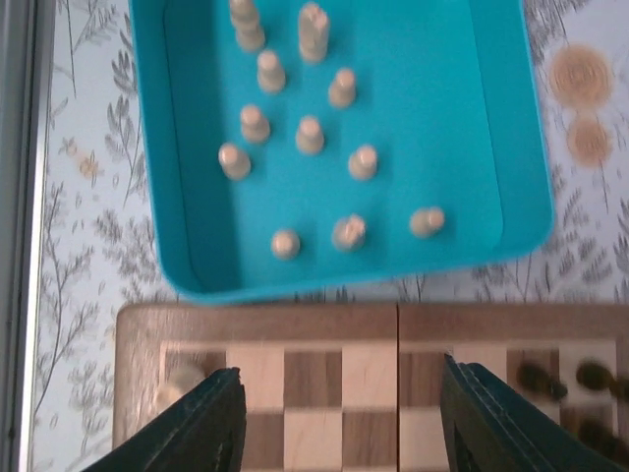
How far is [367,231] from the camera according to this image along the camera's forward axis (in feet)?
0.799

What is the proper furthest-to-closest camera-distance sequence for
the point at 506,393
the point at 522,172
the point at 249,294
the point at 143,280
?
1. the point at 143,280
2. the point at 522,172
3. the point at 249,294
4. the point at 506,393

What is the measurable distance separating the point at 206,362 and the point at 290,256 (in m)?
0.069

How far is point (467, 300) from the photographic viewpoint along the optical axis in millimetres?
244

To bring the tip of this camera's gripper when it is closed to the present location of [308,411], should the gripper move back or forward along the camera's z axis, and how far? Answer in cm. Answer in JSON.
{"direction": "forward", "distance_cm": 12.0}

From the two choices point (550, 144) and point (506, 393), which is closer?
point (506, 393)

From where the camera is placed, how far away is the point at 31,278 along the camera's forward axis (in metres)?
0.245

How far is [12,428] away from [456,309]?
0.258m

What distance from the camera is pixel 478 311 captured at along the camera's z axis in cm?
21.8

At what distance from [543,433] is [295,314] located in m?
0.165

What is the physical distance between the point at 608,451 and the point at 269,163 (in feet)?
0.776

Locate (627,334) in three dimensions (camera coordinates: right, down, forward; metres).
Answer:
(0.173, 0.055, 0.219)

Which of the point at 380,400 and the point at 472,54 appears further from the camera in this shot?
the point at 472,54

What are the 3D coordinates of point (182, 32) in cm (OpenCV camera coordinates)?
(-7.6, -11.8, 25.1)

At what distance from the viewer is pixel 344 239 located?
20.9cm

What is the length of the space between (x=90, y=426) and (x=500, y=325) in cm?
23.1

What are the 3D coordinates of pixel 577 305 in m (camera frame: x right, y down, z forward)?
(0.144, 0.038, 0.220)

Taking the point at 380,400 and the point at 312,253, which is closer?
the point at 380,400

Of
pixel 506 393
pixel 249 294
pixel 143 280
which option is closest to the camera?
pixel 506 393

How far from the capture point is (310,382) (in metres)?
0.216

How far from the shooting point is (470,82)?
0.250 m

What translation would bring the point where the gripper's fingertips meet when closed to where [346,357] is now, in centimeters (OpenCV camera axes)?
(0.8, 2.8, 12.2)

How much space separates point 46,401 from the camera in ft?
0.788

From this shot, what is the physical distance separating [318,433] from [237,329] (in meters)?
0.067

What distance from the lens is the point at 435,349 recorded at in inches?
8.54

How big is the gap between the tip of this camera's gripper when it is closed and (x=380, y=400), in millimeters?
133

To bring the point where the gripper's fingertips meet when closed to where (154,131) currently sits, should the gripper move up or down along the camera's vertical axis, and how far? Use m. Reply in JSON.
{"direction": "up", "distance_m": 0.084}
